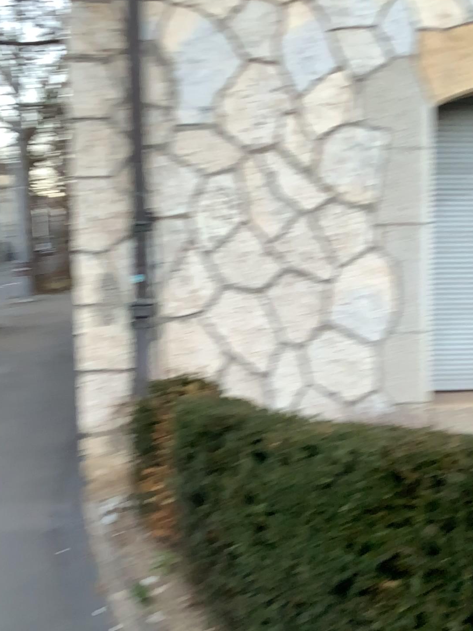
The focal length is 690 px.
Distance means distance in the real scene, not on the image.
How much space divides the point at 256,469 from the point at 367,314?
2.32m

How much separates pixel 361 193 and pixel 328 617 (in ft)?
9.36

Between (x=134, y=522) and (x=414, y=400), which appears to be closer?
(x=134, y=522)

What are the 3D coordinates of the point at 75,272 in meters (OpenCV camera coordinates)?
(-0.93, -0.25, 3.99)

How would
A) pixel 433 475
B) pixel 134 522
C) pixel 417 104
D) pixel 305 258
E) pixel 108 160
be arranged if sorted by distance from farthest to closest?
pixel 417 104 > pixel 305 258 > pixel 108 160 > pixel 134 522 > pixel 433 475

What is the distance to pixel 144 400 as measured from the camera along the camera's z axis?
3258 mm

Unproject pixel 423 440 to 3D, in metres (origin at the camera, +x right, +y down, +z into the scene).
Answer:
(0.55, 0.36, 2.02)

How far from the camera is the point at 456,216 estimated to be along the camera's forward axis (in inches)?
187

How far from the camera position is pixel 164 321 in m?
4.10

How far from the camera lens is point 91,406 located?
3969mm

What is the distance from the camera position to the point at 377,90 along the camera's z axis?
427 centimetres

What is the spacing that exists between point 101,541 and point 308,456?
5.67 ft

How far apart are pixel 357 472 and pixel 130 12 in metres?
3.08

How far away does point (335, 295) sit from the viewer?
4254 mm

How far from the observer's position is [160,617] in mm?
2688

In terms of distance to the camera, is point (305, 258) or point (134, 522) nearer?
point (134, 522)

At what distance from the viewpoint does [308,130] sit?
419 centimetres

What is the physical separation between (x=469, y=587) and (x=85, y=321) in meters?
2.76

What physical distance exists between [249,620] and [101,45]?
3.12 m

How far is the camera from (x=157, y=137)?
4036mm

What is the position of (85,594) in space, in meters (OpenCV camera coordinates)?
(-0.67, 1.24, 3.05)

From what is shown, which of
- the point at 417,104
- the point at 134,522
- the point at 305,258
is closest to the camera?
the point at 134,522

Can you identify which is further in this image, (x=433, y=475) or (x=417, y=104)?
(x=417, y=104)
